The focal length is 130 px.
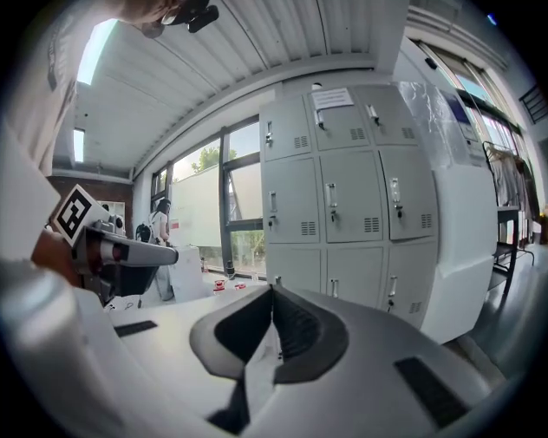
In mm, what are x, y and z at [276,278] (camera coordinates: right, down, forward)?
(12, 321, 665)

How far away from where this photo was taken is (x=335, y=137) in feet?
1.845

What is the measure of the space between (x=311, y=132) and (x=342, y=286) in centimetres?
79.4

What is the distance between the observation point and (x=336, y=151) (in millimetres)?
561

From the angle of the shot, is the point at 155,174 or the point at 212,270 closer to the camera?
the point at 212,270

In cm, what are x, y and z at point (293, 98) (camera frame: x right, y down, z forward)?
(12.1, -75.0, 64.0)

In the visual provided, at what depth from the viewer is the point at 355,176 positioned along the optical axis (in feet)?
1.743

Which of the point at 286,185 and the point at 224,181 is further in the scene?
the point at 224,181

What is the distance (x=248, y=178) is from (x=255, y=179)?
0.106 metres

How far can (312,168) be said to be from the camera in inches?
23.77

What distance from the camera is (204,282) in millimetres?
1384

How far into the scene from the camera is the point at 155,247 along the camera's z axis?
0.137 metres

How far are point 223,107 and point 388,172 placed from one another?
6.879 ft

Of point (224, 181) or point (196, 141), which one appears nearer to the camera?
point (224, 181)

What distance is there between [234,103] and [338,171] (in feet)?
5.827

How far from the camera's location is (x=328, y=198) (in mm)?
576

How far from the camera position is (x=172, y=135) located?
1.767m

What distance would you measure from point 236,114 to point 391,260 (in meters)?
2.292

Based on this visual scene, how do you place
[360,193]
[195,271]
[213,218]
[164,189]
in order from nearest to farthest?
[360,193] < [195,271] < [213,218] < [164,189]

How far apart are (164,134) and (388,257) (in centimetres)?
354.9

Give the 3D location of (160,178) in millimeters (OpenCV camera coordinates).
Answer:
(-2786, -1008, 2560)

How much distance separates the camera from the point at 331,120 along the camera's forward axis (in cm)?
56.7

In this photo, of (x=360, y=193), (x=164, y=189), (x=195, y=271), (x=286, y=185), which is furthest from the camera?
(x=164, y=189)
